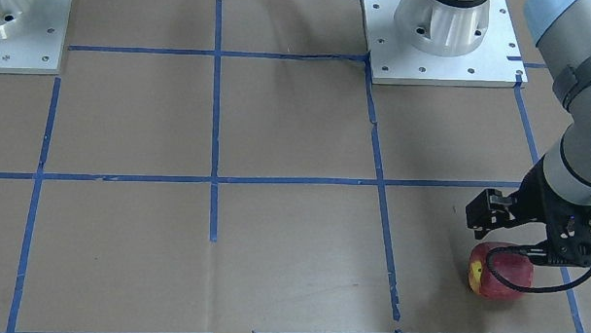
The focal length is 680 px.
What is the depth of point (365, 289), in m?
0.898
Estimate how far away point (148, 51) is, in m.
1.090
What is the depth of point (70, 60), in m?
1.070
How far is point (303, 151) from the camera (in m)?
1.004
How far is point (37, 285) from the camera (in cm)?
87.5
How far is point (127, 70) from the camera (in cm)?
106.2
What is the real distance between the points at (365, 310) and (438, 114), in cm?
35.9
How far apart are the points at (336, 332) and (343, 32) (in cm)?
53.6
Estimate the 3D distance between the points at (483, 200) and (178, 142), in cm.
45.3
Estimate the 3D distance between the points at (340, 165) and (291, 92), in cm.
14.9
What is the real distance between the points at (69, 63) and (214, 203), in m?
0.344
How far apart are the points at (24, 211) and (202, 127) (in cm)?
28.4
